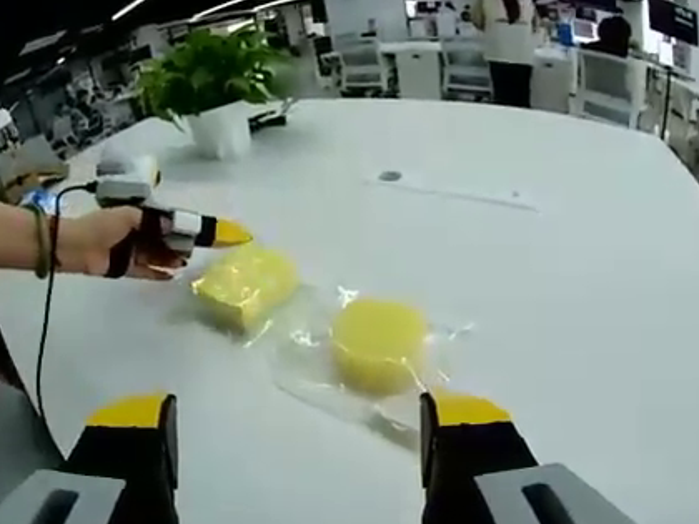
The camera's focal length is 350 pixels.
**Can the camera see the green plant right now? (yes/no)**
yes

